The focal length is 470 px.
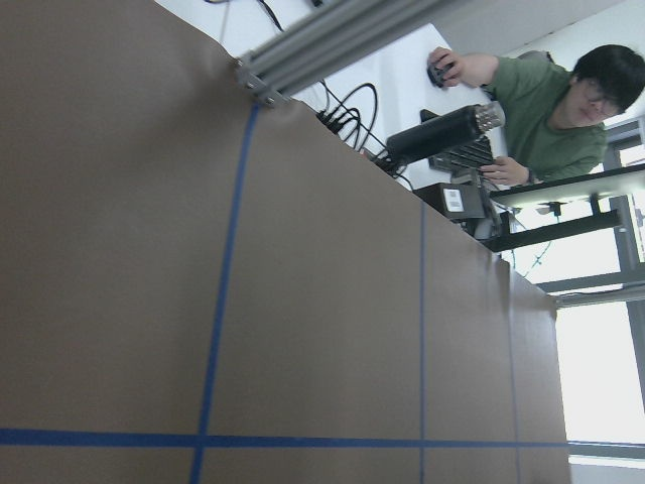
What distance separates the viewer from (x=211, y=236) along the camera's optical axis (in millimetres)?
446

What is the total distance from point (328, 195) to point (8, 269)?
35.0 cm

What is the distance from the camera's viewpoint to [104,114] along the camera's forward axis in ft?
1.29

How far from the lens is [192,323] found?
0.41 m

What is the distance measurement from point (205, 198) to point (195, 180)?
0.061 feet

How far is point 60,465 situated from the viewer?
1.054ft

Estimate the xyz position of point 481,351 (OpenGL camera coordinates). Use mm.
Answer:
(267, -181, -787)

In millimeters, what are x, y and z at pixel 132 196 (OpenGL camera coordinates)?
(-162, 41, -398)

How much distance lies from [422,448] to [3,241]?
535 millimetres

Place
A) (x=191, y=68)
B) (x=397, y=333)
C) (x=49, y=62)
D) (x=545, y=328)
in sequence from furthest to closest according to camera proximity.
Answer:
1. (x=545, y=328)
2. (x=397, y=333)
3. (x=191, y=68)
4. (x=49, y=62)

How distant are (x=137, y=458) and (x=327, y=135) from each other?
41.5 centimetres

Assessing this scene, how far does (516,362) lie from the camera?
2.885ft

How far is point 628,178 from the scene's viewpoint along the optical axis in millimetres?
966

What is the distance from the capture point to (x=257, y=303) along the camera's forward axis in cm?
47.0

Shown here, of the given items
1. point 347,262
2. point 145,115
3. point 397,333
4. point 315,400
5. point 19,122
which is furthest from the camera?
point 397,333

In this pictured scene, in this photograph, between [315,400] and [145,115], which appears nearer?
[145,115]

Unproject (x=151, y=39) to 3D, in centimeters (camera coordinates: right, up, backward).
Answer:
(-16.1, 19.3, -44.2)

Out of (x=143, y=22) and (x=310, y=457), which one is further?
(x=310, y=457)

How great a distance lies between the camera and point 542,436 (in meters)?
0.90

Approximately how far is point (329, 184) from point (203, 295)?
0.23m

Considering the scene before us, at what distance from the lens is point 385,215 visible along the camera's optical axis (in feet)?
2.17

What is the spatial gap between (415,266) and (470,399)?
232 mm

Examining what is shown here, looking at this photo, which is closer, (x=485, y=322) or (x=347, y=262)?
(x=347, y=262)
